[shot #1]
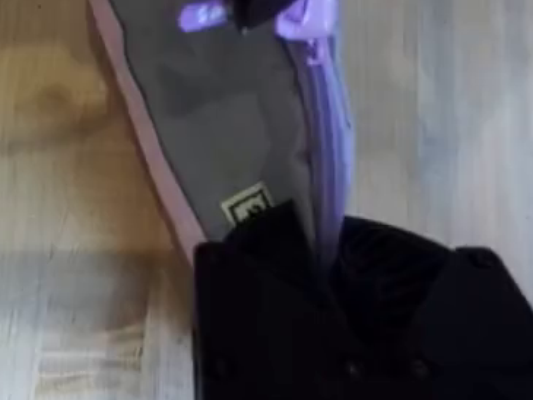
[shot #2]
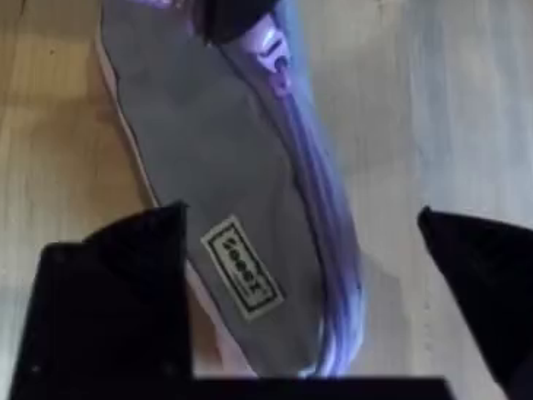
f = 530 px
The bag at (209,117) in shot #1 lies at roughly 7.9 in from the camera.
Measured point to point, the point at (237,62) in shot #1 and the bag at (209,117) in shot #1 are 0.9 in apart.
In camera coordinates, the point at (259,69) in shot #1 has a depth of 7.6 in.
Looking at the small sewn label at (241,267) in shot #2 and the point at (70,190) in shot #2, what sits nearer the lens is the small sewn label at (241,267) in shot #2.
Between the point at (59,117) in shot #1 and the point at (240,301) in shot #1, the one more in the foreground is the point at (240,301) in shot #1.
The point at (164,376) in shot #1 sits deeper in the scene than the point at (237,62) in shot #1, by 1.8 in.
